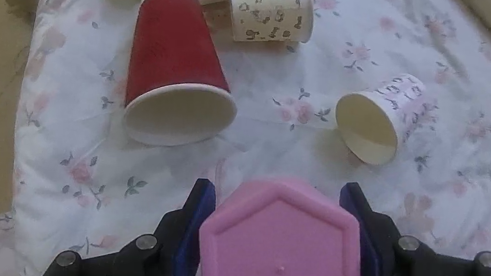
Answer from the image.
Before the grasp: does the small patterned cup seen at (382, 119) fit within a 5 in grip aperture?
Answer: yes
So how far away from us is the spotted cup seen at (271, 15) in this picture? Tell me briefly.
Answer: 9.6 in or so.
Please tell me the depth of the big red cup seen at (173, 78) as seen from the camera. Tell me briefly.
Answer: Close to 6.7 in.
